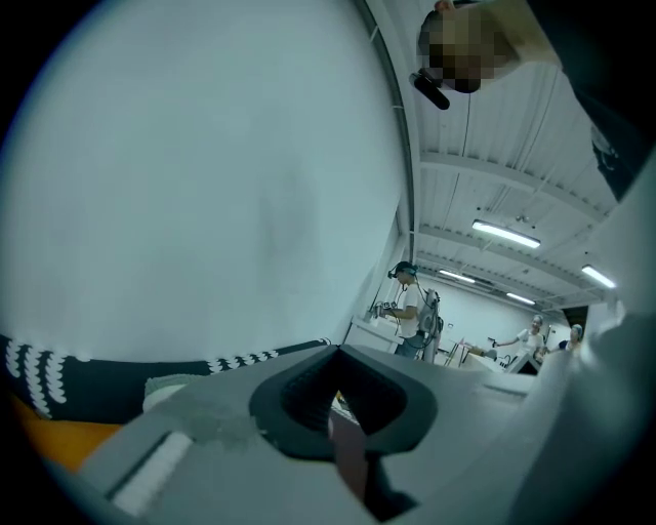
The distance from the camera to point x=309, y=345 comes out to 81.8 centimeters.
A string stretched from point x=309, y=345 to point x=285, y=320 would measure 28.1 centimeters.
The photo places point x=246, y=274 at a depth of 44.1 centimeters.
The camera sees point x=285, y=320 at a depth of 64.4 centimeters.
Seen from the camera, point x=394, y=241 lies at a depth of 290.2 centimeters.
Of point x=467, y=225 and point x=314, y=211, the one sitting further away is point x=467, y=225.
